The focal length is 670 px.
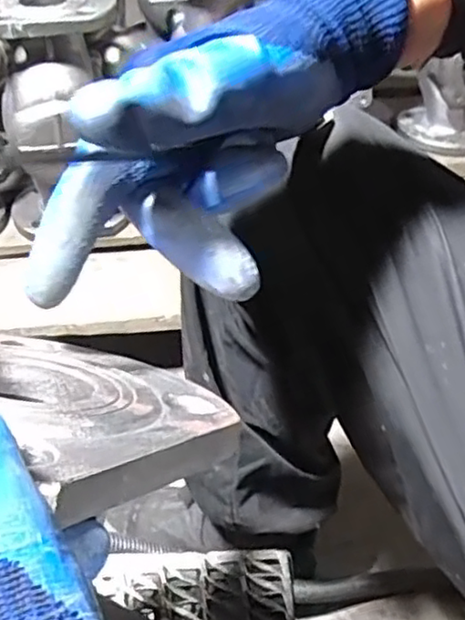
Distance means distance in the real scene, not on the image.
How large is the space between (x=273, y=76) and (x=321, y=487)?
0.399 metres

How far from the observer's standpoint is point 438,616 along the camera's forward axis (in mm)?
655

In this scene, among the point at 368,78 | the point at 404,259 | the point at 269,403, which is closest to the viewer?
the point at 368,78

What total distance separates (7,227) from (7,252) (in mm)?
36

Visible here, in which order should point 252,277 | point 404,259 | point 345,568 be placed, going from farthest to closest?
1. point 345,568
2. point 404,259
3. point 252,277

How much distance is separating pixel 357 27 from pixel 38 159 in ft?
1.879

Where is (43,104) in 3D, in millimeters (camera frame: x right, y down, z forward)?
(-212, -230, 746)

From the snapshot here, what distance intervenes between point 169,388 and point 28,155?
0.589 m

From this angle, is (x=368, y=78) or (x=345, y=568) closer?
(x=368, y=78)

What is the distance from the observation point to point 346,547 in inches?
28.34

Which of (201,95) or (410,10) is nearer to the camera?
(201,95)

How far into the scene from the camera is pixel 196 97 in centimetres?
24.7

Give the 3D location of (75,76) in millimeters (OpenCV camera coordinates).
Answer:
(-177, -262, 750)

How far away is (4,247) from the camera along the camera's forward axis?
2.858ft

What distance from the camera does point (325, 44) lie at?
279mm

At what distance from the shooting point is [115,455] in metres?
0.187

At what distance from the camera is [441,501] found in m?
0.371

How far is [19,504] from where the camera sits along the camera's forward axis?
126mm

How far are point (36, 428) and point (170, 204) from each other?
0.139m

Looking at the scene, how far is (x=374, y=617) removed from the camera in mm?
654

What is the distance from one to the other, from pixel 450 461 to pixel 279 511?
23.7 cm

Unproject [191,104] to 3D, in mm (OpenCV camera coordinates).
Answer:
(-15, -75, 246)

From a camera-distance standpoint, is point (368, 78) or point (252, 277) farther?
point (368, 78)
